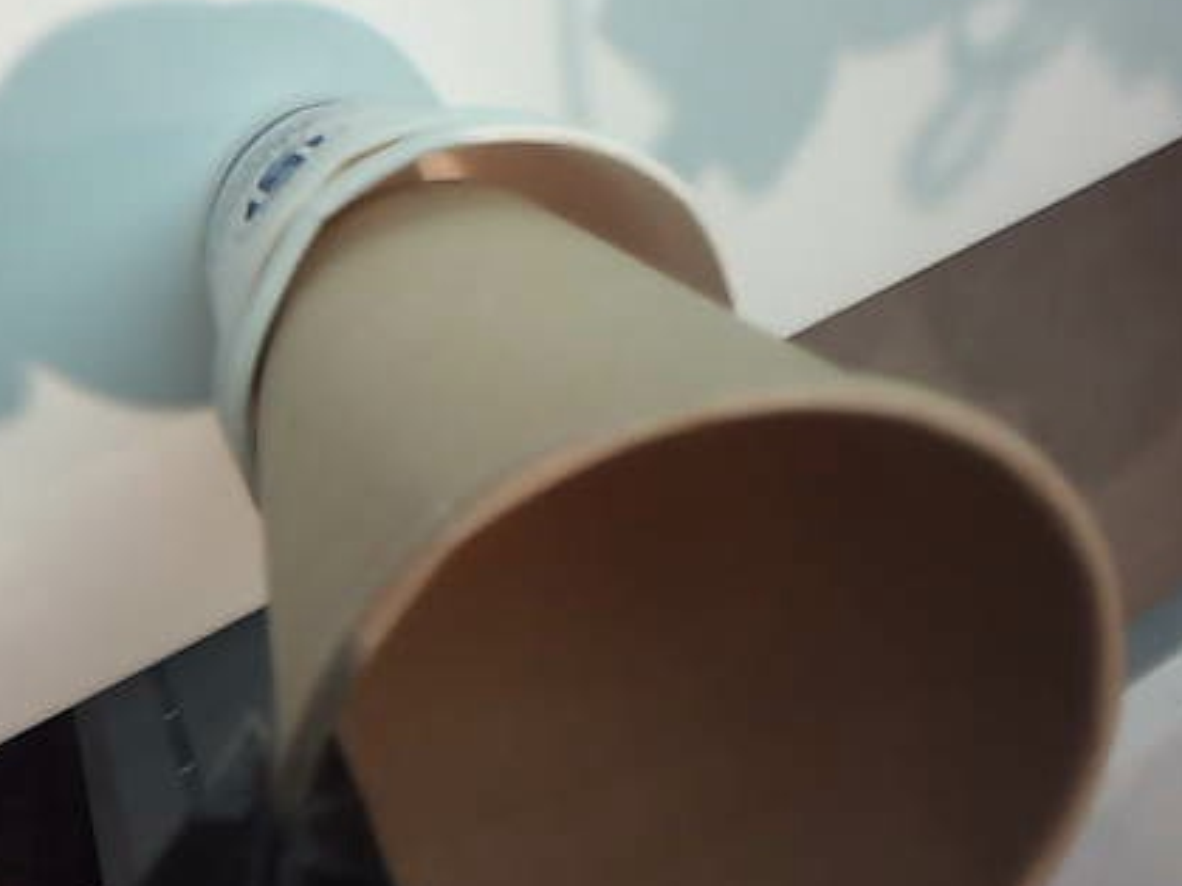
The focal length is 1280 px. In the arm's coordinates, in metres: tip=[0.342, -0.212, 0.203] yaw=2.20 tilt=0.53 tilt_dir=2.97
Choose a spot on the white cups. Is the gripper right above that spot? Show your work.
White cups: pixel (286, 204)
Spot straight below the gripper: (28, 343)
Offset right in the picture ≈ 0.028 m
Offset up in the picture ≈ 0.034 m
Picture right, in the arm's axes = (cos(yaw), sin(yaw)) = (cos(2.20), sin(2.20)) = (-0.589, 0.808)
Picture up, in the arm's axes = (-sin(yaw), cos(yaw)) = (-0.808, -0.589)
Move = offset right × picture right + offset up × picture up = 0.028 × (-0.589, 0.808) + 0.034 × (-0.808, -0.589) = (-0.044, 0.003) m
New position = tip + move = (0.342, -0.212) + (-0.044, 0.003) = (0.298, -0.209) m
Distance to move = √((-0.044)² + 0.003²) = 0.044 m
Lined up (within 0.02 m)? 0.044 ≥ 0.02, so no
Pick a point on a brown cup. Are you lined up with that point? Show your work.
Brown cup: pixel (613, 554)
Spot straight below the gripper: (28, 343)
Offset right in the picture ≈ 0.058 m
Offset up in the picture ≈ -0.007 m
Picture right, in the arm's axes = (cos(yaw), sin(yaw)) = (cos(2.20), sin(2.20)) = (-0.589, 0.808)
Picture up, in the arm's axes = (-sin(yaw), cos(yaw)) = (-0.808, -0.589)
Move = offset right × picture right + offset up × picture up = 0.058 × (-0.589, 0.808) + (-0.007) × (-0.808, -0.589) = (-0.029, 0.051) m
New position = tip + move = (0.342, -0.212) + (-0.029, 0.051) = (0.313, -0.161) m
Distance to move = √((-0.029)² + 0.051²) = 0.059 m
Lined up (within 0.02 m)? 0.059 ≥ 0.02, so no
